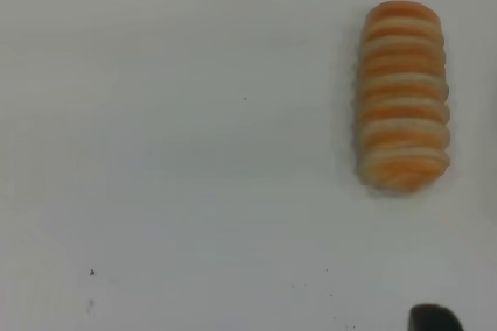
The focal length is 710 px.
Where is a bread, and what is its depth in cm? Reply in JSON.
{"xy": [403, 114], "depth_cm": 48.4}
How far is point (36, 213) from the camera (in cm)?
48.4
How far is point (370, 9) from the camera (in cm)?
56.1
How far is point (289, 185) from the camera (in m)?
0.50
